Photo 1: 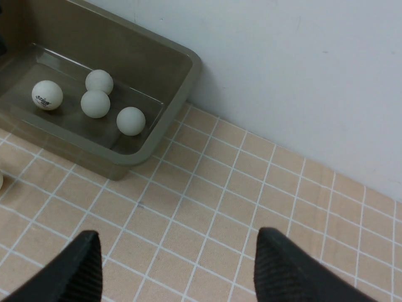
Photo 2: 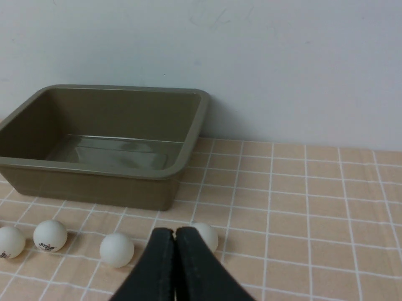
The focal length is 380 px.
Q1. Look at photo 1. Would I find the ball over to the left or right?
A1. left

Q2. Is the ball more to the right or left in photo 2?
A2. left

